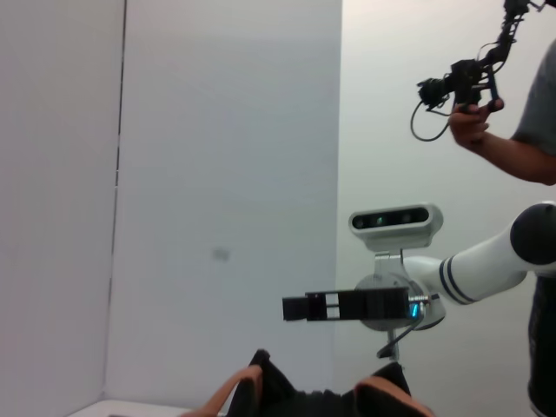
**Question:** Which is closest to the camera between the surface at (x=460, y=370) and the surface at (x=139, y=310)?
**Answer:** The surface at (x=139, y=310)

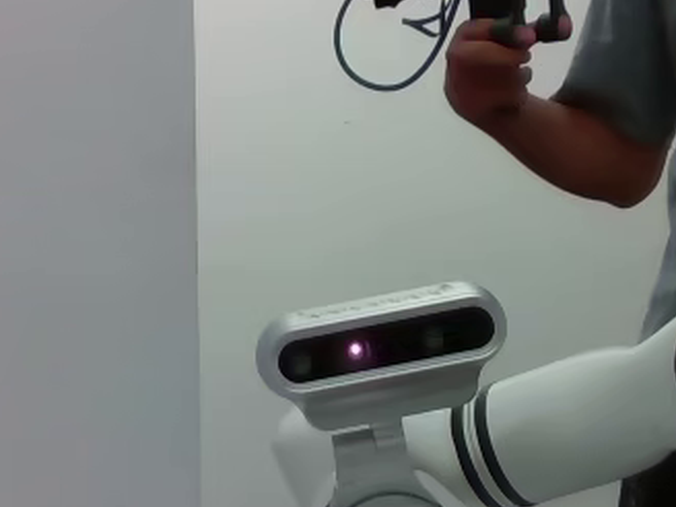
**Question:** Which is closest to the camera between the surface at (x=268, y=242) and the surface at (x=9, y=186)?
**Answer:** The surface at (x=9, y=186)

